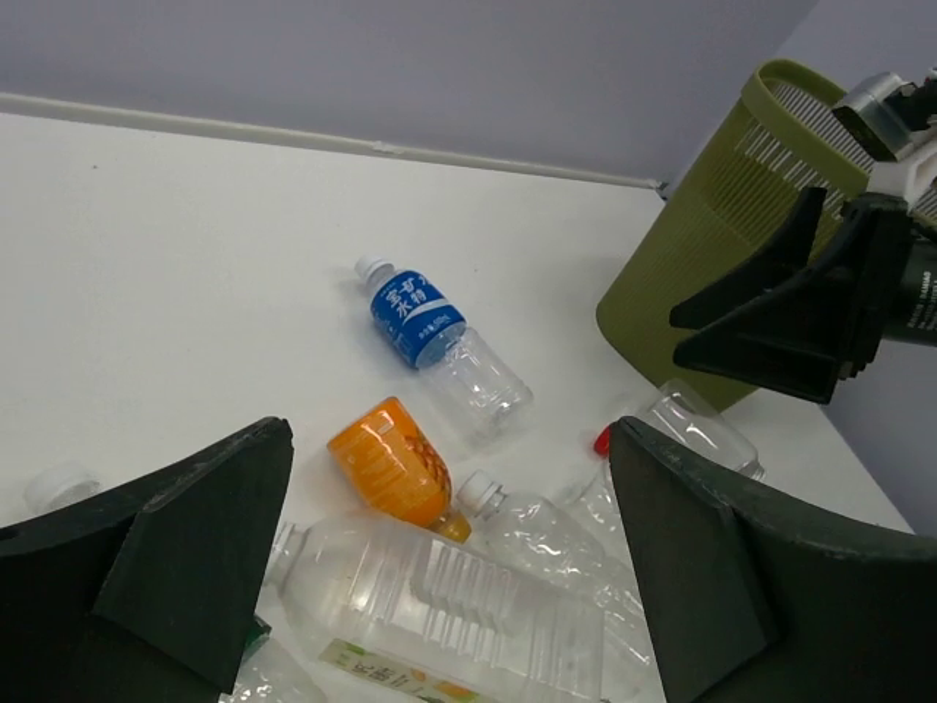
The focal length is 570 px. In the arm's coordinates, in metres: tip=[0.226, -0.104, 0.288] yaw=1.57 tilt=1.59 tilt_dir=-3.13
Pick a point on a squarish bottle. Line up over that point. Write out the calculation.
Squarish bottle: pixel (454, 601)
Where the gripper would land: (287, 658)
Offset right in the image ~ 0.082 m
Offset up in the image ~ 0.024 m
Image right, in the arm's axes = (cos(yaw), sin(yaw)) = (cos(1.57), sin(1.57)) = (0.001, 1.000)
Image up, in the arm's axes = (-sin(yaw), cos(yaw)) = (-1.000, 0.001)
Move = offset right * image right + offset up * image up = 0.082 * (0.001, 1.000) + 0.024 * (-1.000, 0.001) = (-0.024, 0.082) m
Target = tip + move = (0.226, -0.104) + (-0.024, 0.082) = (0.202, -0.022) m
Distance to move = sqrt((-0.024)**2 + 0.082**2) = 0.085 m
Lined up to begin with (within 0.02 m)? 0.085 >= 0.02, so no
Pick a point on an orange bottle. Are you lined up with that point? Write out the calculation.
Orange bottle: pixel (394, 462)
Where the gripper would land: (287, 658)
Offset right in the image ~ 0.041 m
Offset up in the image ~ 0.115 m
Image right, in the arm's axes = (cos(yaw), sin(yaw)) = (cos(1.57), sin(1.57)) = (0.001, 1.000)
Image up, in the arm's axes = (-sin(yaw), cos(yaw)) = (-1.000, 0.001)
Move = offset right * image right + offset up * image up = 0.041 * (0.001, 1.000) + 0.115 * (-1.000, 0.001) = (-0.115, 0.041) m
Target = tip + move = (0.226, -0.104) + (-0.115, 0.041) = (0.111, -0.063) m
Distance to move = sqrt((-0.115)**2 + 0.041**2) = 0.122 m
Lined up (within 0.02 m)? 0.122 >= 0.02, so no
